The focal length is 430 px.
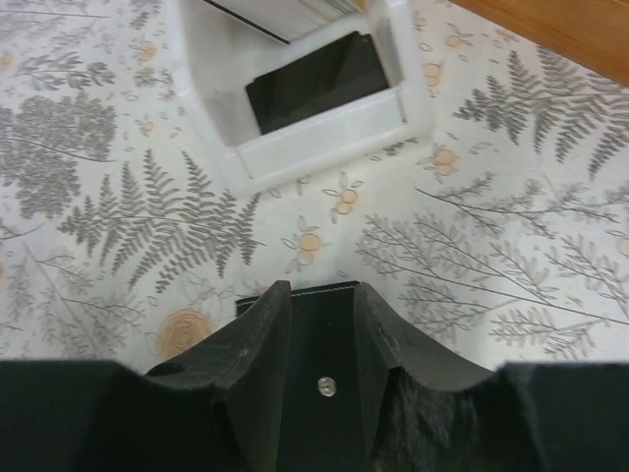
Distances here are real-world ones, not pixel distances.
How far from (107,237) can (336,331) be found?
0.179m

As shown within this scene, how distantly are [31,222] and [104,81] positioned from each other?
122 mm

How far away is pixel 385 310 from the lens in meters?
0.113

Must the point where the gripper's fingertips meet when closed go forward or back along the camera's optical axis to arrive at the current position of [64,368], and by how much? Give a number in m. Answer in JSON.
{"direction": "back", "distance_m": 0.115}

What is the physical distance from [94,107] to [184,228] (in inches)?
5.34

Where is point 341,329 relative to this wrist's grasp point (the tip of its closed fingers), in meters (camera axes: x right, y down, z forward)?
(0.012, 0.030, 0.075)

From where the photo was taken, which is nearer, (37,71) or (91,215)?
(91,215)

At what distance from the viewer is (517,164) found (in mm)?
236

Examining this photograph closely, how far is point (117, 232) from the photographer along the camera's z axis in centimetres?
29.6

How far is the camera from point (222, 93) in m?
0.252

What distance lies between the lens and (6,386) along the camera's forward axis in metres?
0.033

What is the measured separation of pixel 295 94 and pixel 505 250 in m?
0.162

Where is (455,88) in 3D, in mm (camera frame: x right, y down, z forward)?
(86, -89, 257)

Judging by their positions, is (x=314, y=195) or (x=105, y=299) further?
(x=105, y=299)

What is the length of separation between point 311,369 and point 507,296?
0.362 ft

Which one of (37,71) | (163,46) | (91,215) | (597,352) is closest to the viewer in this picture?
(597,352)

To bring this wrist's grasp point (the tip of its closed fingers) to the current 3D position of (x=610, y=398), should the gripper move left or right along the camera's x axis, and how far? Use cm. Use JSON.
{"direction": "right", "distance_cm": 2.0}

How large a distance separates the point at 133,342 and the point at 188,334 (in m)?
0.039

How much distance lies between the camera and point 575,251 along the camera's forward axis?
0.217 meters

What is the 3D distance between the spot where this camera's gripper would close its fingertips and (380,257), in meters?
0.101

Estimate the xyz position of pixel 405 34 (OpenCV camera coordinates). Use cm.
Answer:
(4.4, -9.6, 20.3)

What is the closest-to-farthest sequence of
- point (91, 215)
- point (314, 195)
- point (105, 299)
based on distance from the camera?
point (314, 195)
point (105, 299)
point (91, 215)

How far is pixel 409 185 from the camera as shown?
0.819 feet

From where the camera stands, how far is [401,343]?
3.51 inches

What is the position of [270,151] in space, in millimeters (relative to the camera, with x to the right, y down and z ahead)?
(-24, -46, 233)

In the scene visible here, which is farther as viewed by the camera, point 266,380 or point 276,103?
point 276,103

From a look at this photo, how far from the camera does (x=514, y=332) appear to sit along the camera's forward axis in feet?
0.706
